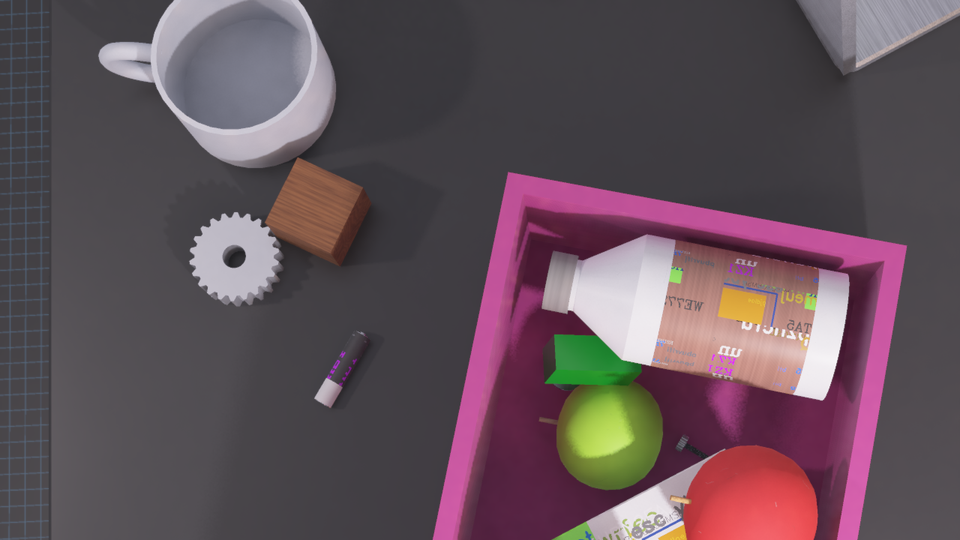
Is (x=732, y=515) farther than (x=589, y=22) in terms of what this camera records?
No

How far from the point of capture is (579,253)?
3.563ft

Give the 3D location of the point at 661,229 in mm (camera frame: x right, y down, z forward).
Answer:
(92, -21, 991)

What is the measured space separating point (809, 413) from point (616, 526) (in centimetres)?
14.9

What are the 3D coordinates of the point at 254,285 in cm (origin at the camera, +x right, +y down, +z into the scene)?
(-12.5, 0.9, 107.8)

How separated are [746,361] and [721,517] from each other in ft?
0.275

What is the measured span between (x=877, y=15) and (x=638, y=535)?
0.331 metres

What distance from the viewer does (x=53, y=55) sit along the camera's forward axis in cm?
112.9

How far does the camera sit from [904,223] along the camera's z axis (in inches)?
42.56

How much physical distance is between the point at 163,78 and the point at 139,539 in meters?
0.254

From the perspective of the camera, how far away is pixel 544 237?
42.33 inches

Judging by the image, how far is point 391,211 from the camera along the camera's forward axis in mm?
1100

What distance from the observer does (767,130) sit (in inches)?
43.12

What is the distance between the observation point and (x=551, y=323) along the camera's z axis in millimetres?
1080

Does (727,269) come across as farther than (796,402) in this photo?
No

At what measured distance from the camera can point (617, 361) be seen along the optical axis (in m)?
1.001
